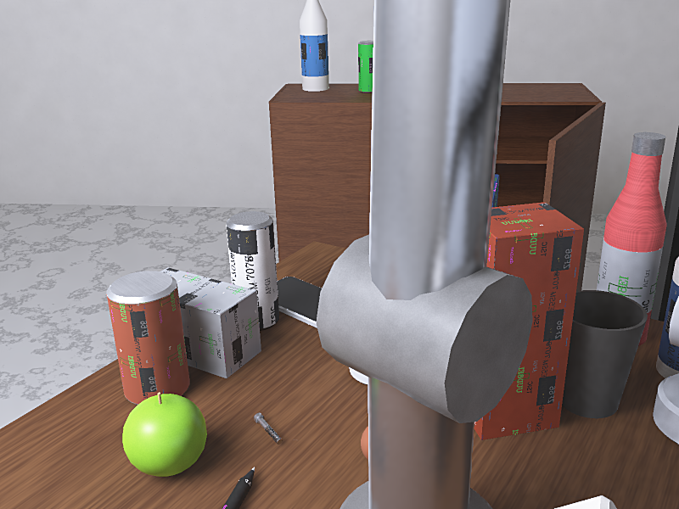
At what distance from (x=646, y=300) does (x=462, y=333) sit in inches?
18.31

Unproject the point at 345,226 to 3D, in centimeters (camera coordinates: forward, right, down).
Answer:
(196.5, 1.8, -7.9)

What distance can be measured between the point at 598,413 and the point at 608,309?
0.329 ft

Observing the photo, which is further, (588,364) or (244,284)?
(244,284)

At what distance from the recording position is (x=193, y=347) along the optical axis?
0.751m

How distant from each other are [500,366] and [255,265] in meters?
0.423

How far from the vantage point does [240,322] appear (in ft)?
2.444

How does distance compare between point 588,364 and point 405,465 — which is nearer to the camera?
point 405,465

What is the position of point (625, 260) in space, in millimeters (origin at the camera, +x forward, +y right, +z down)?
(744, 301, 7)

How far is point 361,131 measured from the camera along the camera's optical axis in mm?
1851

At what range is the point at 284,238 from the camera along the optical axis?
2002 millimetres

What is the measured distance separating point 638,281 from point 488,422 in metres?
0.248

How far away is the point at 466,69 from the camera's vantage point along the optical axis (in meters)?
0.349

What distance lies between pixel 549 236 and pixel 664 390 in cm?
20.4

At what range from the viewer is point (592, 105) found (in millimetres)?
1824

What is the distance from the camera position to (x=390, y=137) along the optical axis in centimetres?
37.1

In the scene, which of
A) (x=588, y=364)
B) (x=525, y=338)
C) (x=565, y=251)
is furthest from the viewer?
(x=588, y=364)

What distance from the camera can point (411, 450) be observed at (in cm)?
43.8

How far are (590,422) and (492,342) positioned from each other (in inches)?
12.36

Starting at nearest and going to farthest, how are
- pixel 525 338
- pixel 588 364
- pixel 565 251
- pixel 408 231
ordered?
pixel 408 231
pixel 525 338
pixel 565 251
pixel 588 364

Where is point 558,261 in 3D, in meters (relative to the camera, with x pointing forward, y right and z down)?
(0.583, 0.180, 0.006)

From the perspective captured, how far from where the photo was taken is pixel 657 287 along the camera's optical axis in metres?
1.400

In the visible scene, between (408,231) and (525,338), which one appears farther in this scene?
(525,338)
